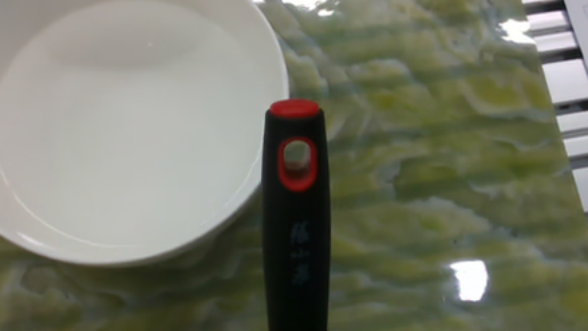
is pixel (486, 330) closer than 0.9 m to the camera yes
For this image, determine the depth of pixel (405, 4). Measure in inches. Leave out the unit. 17.4
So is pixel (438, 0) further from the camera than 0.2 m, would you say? yes
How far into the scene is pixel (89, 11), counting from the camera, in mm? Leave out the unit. 379
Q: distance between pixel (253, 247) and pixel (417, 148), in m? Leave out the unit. 0.130
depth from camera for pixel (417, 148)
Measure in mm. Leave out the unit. 413
